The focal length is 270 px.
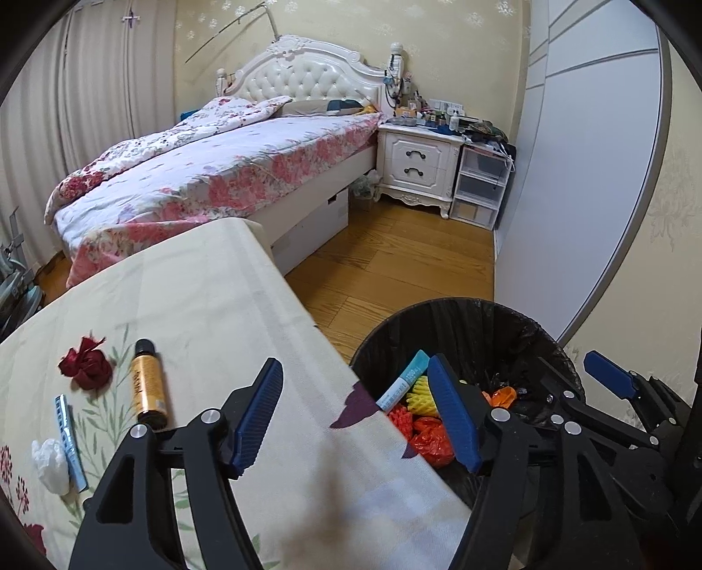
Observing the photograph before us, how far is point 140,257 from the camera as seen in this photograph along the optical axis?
26.6 centimetres

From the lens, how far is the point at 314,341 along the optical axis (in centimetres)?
18.8

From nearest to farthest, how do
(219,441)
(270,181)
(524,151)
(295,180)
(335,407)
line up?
(219,441) < (335,407) < (270,181) < (295,180) < (524,151)

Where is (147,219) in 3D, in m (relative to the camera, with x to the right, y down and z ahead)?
(-0.454, -0.164, 0.441)

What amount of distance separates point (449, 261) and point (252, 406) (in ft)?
4.485

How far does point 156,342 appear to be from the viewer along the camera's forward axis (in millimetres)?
179

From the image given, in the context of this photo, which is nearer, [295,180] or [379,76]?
[295,180]

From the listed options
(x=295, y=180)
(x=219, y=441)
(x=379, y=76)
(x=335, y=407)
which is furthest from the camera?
(x=379, y=76)

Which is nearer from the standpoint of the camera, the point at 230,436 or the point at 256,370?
the point at 230,436

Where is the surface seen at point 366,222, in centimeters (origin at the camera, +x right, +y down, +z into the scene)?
(6.7, -43.2, 156.7)

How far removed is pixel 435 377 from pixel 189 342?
18.0 centimetres

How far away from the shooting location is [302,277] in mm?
1203

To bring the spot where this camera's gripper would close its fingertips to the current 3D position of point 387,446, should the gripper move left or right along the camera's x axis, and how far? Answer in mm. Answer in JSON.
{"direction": "right", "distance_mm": 19}

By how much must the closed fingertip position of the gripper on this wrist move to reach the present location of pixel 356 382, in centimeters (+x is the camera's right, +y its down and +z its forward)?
(0.1, 2.1, 3.6)

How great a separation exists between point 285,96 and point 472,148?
1395mm

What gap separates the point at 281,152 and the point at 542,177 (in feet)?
3.064

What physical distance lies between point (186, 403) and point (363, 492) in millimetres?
126

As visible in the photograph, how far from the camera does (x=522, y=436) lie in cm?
6.2

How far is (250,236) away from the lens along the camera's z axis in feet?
0.952

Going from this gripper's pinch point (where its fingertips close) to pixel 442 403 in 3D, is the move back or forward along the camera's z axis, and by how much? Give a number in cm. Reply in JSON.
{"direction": "back", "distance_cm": 3.2}

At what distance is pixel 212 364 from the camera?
0.170 metres

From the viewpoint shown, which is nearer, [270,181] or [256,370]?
[256,370]

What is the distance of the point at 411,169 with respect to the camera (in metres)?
1.530

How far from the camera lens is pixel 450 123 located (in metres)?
1.386

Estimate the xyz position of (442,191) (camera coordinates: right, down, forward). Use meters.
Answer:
(0.556, -0.656, 1.560)

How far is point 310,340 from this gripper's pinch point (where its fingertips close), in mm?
67

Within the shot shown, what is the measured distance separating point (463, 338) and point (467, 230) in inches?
57.05
